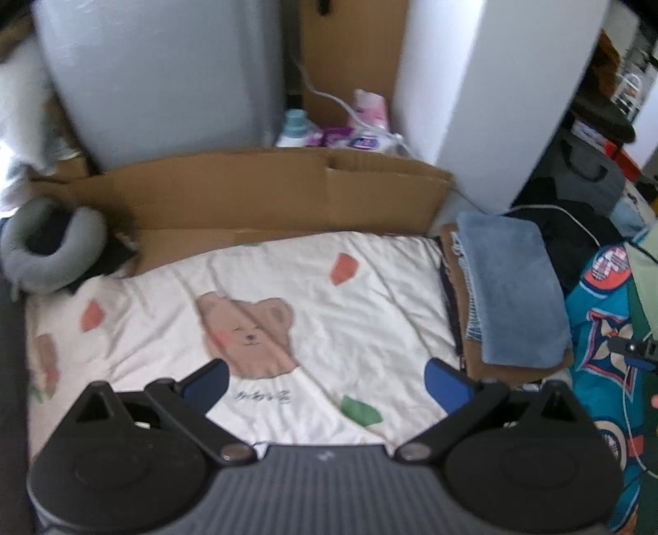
**Say the depth of point (109, 315). I need it in m.**
around 0.552 meters

**Say the depth of point (149, 162). I need it in m.**
around 0.540 meters

**Say the depth of point (475, 324). I need it in m.**
around 0.482 meters

**Say the depth of point (364, 366). I need it in m.**
around 0.565 meters

**Say the depth of point (186, 229). I need it in m.**
around 0.733 meters

**Say the depth of point (109, 184). I need it in m.**
around 0.560 meters

**how far apart point (149, 162) and point (109, 184)
I need it in m.**
around 0.138 meters

**Report the depth value at point (210, 337). I need it in m.**
around 0.578 meters

